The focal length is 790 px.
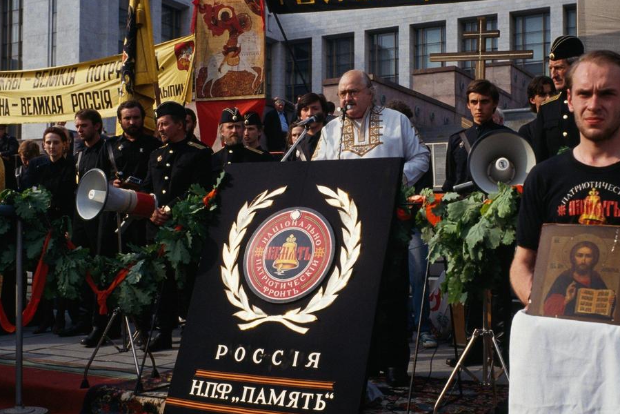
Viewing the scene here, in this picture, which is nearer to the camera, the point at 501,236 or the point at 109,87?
the point at 501,236

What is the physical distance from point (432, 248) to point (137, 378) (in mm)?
2074

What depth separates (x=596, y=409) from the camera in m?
2.47

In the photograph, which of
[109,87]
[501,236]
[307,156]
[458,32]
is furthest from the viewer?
[458,32]

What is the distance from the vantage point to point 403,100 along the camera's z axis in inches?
610

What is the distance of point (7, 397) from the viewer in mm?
5510

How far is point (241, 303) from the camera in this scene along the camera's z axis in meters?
4.55

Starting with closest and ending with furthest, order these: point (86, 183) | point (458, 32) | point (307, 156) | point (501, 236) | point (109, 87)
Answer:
point (501, 236) → point (86, 183) → point (307, 156) → point (109, 87) → point (458, 32)

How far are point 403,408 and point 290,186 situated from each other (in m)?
1.44

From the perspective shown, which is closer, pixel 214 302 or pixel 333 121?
pixel 214 302

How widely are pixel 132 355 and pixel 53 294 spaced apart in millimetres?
1196

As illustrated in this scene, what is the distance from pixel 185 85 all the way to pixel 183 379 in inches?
262

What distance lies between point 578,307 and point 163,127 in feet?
15.8

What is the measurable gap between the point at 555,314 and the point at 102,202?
134 inches

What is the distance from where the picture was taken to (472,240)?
406 cm

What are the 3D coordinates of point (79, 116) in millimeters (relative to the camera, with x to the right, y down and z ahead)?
(-2248, -887, 7777)

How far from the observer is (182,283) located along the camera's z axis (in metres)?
5.27

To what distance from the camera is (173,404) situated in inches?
176

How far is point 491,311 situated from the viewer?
180 inches

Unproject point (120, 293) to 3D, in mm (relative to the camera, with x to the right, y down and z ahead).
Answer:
(-1269, 579, 5343)

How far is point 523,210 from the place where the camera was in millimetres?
2799

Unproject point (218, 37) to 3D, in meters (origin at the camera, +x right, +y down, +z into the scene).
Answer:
(-1.10, -2.05, 9.54)
